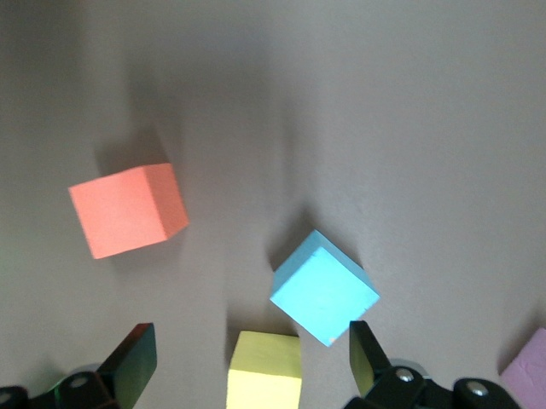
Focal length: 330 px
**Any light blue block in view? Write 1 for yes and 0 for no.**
1

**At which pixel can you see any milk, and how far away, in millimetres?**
no milk in this image

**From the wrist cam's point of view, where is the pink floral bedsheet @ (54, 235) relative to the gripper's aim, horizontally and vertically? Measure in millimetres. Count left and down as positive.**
not visible

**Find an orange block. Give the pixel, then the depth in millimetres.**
(127, 210), 244 millimetres

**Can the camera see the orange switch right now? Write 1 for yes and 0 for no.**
0

